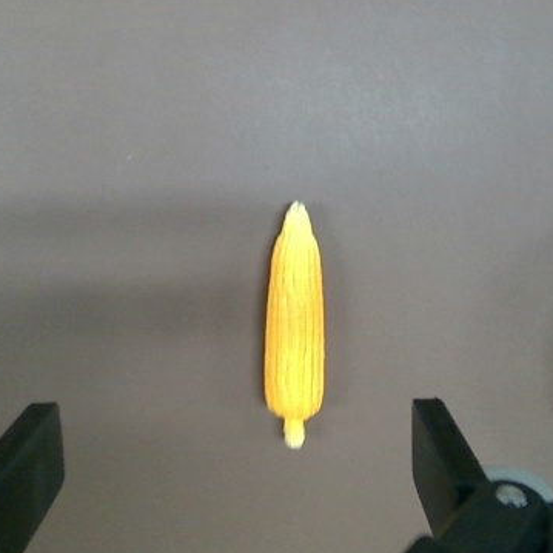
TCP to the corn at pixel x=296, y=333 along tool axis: 313 mm
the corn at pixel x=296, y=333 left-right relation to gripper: right
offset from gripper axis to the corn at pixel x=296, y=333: right: 29 mm / down: 94 mm
